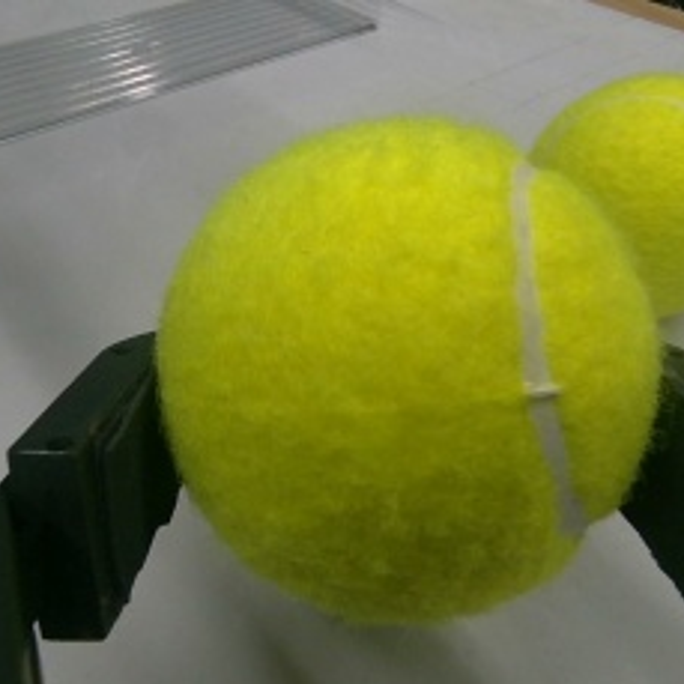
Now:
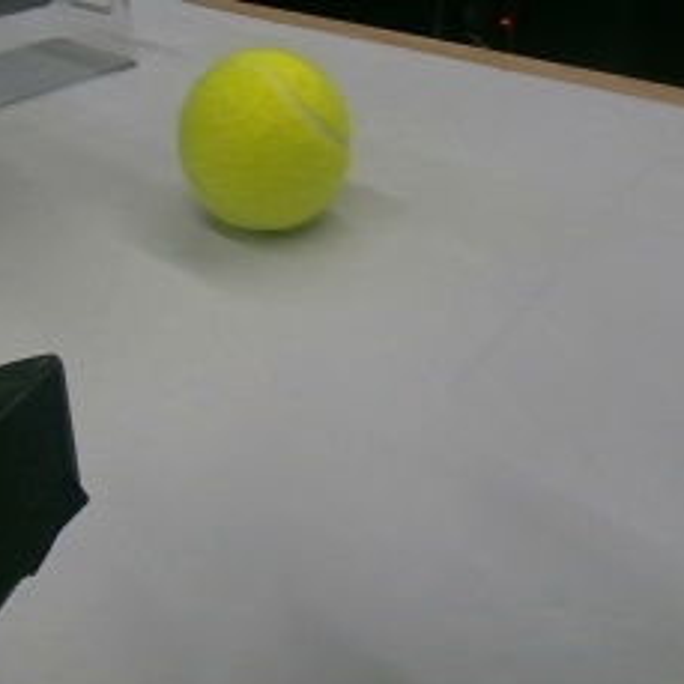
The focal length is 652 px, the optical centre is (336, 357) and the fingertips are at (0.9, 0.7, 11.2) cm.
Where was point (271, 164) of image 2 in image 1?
[682, 253]
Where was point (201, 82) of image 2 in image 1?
[587, 114]
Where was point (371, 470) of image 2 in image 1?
out of view
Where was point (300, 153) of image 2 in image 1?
out of view
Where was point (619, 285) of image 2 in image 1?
out of view
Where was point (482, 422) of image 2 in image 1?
out of view
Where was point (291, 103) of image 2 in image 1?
out of view
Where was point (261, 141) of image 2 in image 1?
[680, 222]
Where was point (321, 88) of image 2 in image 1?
out of view
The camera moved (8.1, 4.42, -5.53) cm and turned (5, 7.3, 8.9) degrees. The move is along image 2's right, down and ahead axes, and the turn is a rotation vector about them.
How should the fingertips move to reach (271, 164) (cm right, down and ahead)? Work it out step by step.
In image 1: (682, 253)
Lens distortion: small
With the camera's turn undone = (682, 253) rotated by (-5, -7.3, -8.9) degrees = (564, 272)
Disparity in x = 564 - 271 = 293 px
Pixels from centre = 564 - 336 = 228 px
Depth = (focal length * move right - pixels from centre * move ahead) / disparity = (652 * 8.1 - 228 * (-5.53)) / 293 = (5281.2 - (-1260.84)) / 293 = 6542.04 / 293 = 22.3 cm
Right of the camera = (x - centre x) * depth / focal length = (271 - 336) * 22.3 / 652 = -2.2 cm
Down from the camera = (y - centre y) * depth / focal length = (164 - 357) * 22.3 / 652 = -6.6 cm
From the fingertips = (right, down, depth) - fingertips = (-2.2, -6.6, 22.3) - (0.9, 0.7, 11.2) = (-3.1, -7.3, 11.1) cm
Is that point where the fingertips would close? no
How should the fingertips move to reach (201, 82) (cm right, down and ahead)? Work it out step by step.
In image 1: (587, 114)
Lens distortion: small
With the camera's turn undone = (587, 114) rotated by (-5, -7.3, -8.9) degrees = (457, 157)
Disparity in x = 457 - 201 = 256 px
Pixels from centre = 457 - 336 = 121 px
Depth = (focal length * move right - pixels from centre * move ahead) / disparity = (652 * 8.1 - 121 * (-5.53)) / 256 = (5281.2 - (-669.13)) / 256 = 5950.33 / 256 = 23.2 cm
Right of the camera = (x - centre x) * depth / focal length = (201 - 336) * 23.2 / 652 = -4.8 cm
Down from the camera = (y - centre y) * depth / focal length = (82 - 357) * 23.2 / 652 = -9.8 cm
From the fingertips = (right, down, depth) - fingertips = (-4.8, -9.8, 23.2) - (0.9, 0.7, 11.2) = (-5.7, -10.5, 12.0) cm
Is that point where the fingertips would close? no
